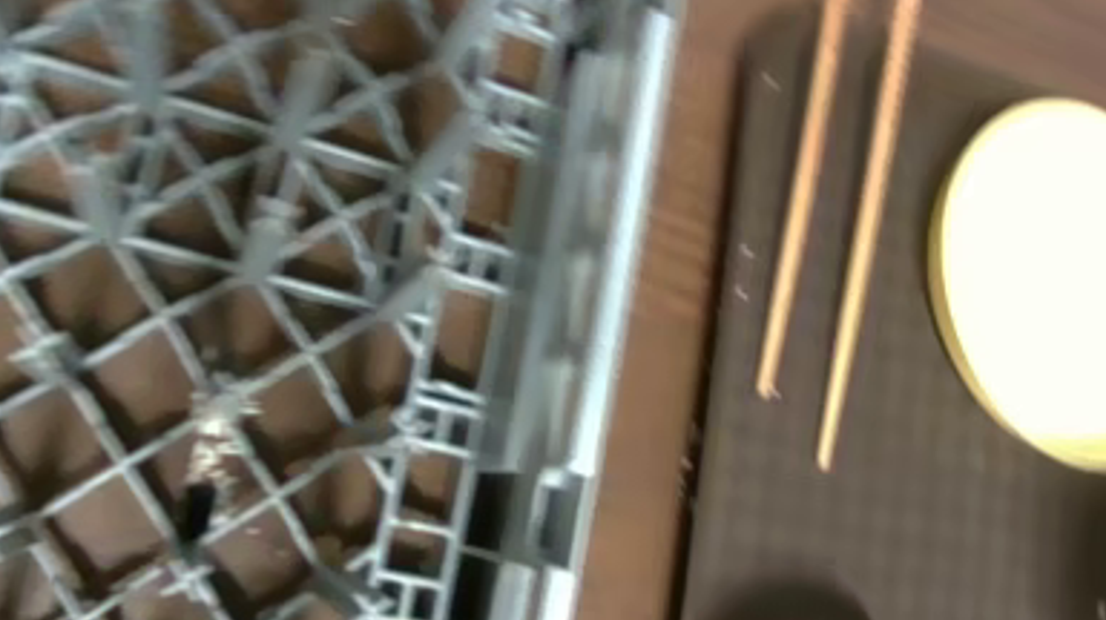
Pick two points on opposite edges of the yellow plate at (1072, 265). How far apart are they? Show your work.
Actual size ~ 18.5 cm
Edge pixels: (1072, 101), (1072, 463)
Apparent size = 463 - 101 = 362 px
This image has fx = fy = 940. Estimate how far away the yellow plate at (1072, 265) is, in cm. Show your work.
Distance from the camera = focal length * actual size / apparent size = 940 * 18.5 / 362 = 48.0 cm
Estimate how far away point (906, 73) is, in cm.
46.8
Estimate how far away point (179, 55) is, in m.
0.35
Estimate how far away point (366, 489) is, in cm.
35.8
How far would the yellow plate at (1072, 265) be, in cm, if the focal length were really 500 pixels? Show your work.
Distance from the camera = focal length * actual size / apparent size = 500 * 18.5 / 362 = 25.6 cm
